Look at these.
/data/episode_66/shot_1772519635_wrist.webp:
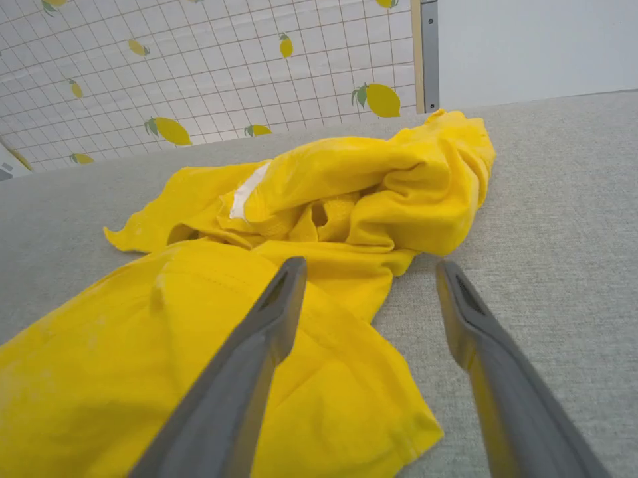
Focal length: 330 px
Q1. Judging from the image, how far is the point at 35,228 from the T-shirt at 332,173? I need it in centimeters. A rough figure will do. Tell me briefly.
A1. It comes to 31 cm.

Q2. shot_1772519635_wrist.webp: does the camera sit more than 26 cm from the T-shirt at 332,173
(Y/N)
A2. N

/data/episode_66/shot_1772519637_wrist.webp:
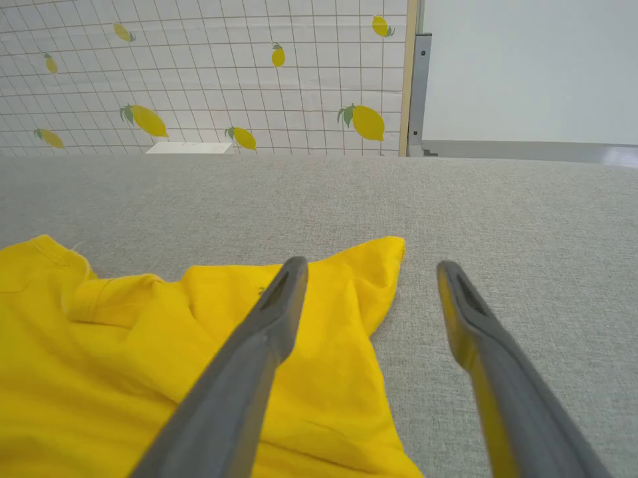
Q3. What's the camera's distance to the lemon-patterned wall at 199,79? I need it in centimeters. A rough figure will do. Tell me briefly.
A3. Estimated at 76 cm.

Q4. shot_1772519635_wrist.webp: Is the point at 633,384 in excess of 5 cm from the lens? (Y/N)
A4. Y

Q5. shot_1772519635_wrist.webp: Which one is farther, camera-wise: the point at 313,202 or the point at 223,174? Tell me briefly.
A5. The farther one is the point at 223,174.

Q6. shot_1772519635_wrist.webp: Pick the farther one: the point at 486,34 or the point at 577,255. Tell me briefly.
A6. The farther one is the point at 486,34.

